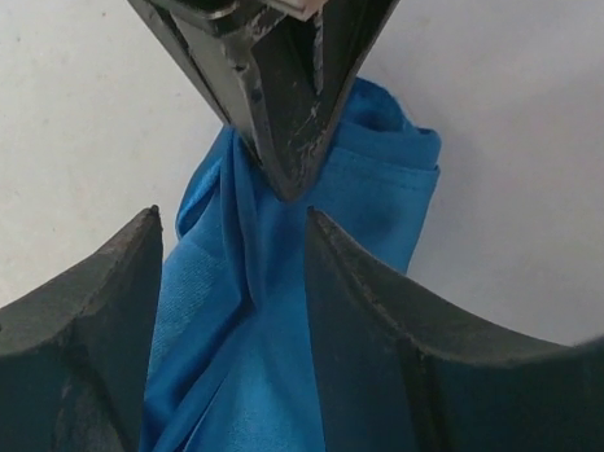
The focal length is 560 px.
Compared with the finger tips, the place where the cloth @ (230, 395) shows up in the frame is lower.
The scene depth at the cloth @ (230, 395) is 0.186 m.
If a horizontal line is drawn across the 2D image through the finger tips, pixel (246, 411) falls below it.
